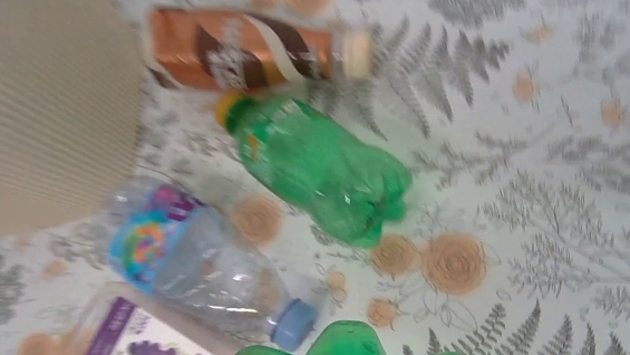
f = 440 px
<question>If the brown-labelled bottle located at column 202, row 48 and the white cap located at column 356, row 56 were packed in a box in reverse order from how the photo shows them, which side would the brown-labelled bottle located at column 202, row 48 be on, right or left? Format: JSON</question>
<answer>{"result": "right"}</answer>
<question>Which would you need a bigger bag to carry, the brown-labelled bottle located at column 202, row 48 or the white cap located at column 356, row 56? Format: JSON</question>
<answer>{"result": "the brown-labelled bottle"}</answer>
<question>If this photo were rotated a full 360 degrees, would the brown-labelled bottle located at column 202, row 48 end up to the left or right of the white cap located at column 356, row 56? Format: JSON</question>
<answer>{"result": "left"}</answer>
